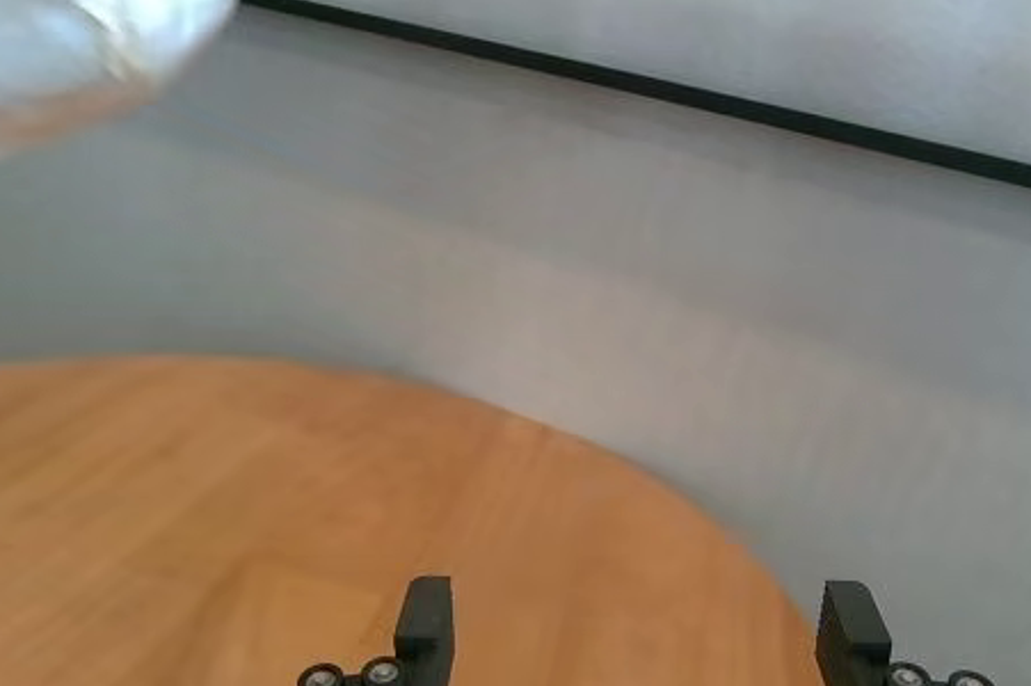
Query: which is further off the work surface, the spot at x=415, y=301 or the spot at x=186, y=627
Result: The one that's higher is the spot at x=415, y=301.
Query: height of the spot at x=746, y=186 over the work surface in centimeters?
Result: The spot at x=746, y=186 is 19.8cm above the work surface.
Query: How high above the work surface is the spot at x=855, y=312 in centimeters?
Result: Relative to the work surface, the height of the spot at x=855, y=312 is 14.2cm.
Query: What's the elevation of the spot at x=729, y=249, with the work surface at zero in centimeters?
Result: Relative to the work surface, the height of the spot at x=729, y=249 is 15.8cm.
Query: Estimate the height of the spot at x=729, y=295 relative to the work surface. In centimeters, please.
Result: Measured up from the work surface, the spot at x=729, y=295 is at 13.0cm.
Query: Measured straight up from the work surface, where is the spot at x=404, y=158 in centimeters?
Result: The spot at x=404, y=158 is 15.8cm above the work surface.
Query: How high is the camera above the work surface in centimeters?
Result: The camera is 27.3cm above the work surface.
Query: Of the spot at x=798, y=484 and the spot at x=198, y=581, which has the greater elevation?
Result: The one that's higher is the spot at x=798, y=484.
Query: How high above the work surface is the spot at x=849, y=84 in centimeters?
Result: Relative to the work surface, the height of the spot at x=849, y=84 is 26.9cm.
